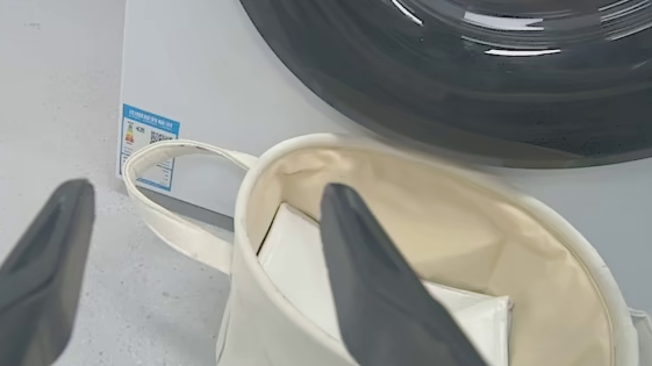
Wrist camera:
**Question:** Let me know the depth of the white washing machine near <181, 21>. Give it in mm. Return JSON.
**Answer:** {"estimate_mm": 514}

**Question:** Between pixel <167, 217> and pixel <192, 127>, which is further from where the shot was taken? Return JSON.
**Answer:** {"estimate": "pixel <192, 127>"}

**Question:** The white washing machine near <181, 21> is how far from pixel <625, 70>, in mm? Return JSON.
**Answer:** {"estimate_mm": 364}

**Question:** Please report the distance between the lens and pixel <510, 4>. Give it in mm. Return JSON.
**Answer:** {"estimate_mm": 474}

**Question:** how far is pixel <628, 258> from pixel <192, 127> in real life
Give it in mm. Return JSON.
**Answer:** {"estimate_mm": 450}

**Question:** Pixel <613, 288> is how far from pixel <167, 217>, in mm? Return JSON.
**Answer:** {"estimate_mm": 345}

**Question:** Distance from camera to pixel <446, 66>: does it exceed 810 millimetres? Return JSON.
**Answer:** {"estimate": false}

